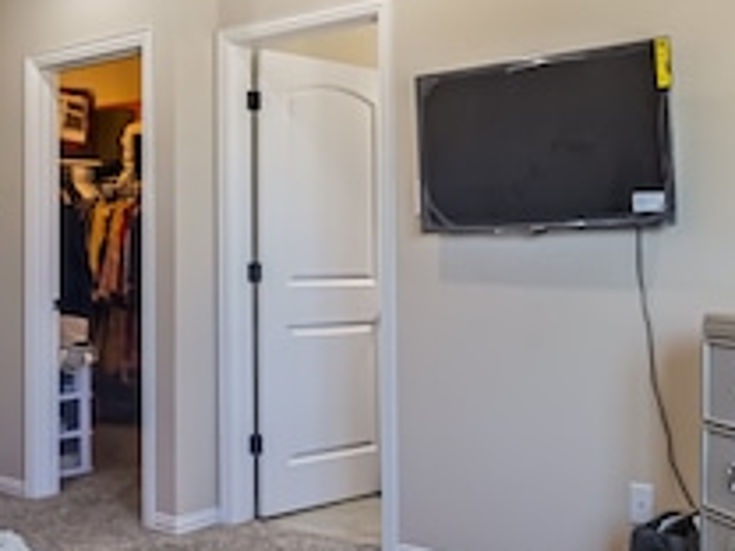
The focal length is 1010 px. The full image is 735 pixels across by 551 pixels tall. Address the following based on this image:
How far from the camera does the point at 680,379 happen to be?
113 inches

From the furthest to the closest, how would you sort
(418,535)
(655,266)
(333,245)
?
(333,245)
(418,535)
(655,266)

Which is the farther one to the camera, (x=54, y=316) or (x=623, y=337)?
(x=54, y=316)

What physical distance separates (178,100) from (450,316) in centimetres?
140

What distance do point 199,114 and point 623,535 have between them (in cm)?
222

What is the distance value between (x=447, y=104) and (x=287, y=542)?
5.68 feet

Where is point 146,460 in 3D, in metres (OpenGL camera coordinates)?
(-0.87, -0.73, -4.12)

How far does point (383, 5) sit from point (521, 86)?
2.31 ft

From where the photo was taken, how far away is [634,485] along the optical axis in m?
2.99

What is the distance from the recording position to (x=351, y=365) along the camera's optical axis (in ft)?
14.6

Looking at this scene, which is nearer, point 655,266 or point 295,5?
point 655,266

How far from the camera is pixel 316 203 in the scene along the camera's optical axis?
4295mm

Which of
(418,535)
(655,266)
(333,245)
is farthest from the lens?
(333,245)

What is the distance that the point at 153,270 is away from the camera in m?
4.03

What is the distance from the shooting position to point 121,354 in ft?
18.9

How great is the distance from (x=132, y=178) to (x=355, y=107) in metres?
1.68

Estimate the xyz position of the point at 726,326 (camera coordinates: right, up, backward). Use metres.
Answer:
(0.84, -0.12, -2.35)

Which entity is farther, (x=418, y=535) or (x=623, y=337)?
(x=418, y=535)

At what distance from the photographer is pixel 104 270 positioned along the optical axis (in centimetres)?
564

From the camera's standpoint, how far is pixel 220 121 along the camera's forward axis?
4.02 m

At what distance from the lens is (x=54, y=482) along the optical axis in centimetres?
467

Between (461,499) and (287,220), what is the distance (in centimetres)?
141

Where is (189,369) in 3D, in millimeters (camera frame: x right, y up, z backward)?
(-685, -355, -3992)
